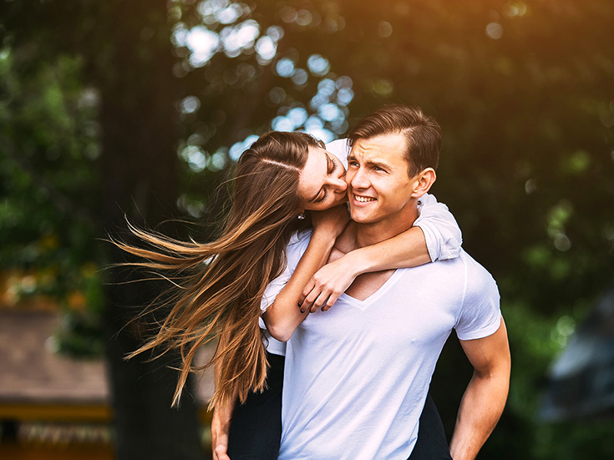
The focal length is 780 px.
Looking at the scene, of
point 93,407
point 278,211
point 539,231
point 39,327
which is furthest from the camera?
point 39,327

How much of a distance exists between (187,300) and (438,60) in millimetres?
5138

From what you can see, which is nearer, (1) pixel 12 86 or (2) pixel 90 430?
(1) pixel 12 86

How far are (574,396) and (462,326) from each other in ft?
26.4

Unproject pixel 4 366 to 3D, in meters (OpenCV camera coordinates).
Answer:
(-6.06, 2.73, 15.77)

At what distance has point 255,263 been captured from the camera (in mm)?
2786

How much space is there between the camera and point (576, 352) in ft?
35.1

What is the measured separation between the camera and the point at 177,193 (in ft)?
25.6

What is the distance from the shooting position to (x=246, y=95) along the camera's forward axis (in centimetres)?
858

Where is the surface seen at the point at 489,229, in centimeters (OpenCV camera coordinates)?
(200, -1, 849)

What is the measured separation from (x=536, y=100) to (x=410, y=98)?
61.5 inches

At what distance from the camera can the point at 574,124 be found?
8.34 m

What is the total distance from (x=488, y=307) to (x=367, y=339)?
1.46ft

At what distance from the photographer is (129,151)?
7.82 meters

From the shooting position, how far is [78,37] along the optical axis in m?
7.34

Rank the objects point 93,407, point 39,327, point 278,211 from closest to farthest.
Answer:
point 278,211, point 93,407, point 39,327

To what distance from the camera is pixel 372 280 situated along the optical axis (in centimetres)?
277

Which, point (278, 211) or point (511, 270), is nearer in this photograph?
point (278, 211)

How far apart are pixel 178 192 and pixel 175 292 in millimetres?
4853

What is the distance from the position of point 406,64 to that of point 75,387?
10.1 m

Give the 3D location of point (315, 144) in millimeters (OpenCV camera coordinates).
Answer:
(31, -313, 2828)

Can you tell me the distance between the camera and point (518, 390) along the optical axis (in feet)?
81.6

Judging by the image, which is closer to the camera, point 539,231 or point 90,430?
point 539,231
